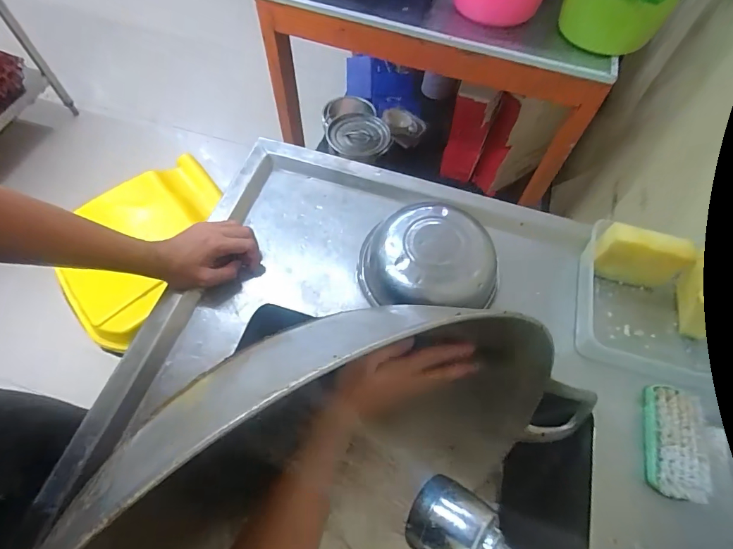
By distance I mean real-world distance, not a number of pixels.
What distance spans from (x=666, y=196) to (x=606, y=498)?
37.95 inches

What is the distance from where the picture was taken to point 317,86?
189.6 centimetres

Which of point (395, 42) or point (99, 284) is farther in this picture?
point (395, 42)

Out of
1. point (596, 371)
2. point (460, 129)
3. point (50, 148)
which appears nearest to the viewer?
point (596, 371)

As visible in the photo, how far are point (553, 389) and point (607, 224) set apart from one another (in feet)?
0.801

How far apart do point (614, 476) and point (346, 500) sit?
1.194ft

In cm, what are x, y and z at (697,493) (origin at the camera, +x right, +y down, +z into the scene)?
(35.7, 23.7, 44.2)

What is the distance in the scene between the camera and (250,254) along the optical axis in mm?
560

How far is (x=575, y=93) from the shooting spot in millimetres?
856

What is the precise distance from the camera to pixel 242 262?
22.06 inches

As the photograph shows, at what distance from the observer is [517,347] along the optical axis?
0.447 m

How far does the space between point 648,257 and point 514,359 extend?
0.253 meters

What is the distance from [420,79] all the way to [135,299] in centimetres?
140.4

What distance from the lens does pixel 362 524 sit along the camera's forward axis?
615 mm

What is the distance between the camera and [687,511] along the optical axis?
0.462 metres

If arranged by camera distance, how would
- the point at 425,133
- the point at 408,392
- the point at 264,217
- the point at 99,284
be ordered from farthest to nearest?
1. the point at 425,133
2. the point at 99,284
3. the point at 264,217
4. the point at 408,392

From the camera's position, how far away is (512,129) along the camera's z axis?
4.104 ft

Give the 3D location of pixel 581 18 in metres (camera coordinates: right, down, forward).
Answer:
(0.422, -0.504, 0.806)

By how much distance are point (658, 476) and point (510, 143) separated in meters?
1.060

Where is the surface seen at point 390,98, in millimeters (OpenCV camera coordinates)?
(105, -760, 1763)

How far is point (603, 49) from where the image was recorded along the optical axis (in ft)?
2.708

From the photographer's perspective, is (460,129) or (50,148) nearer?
(460,129)

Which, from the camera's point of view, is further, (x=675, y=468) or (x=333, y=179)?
(x=333, y=179)
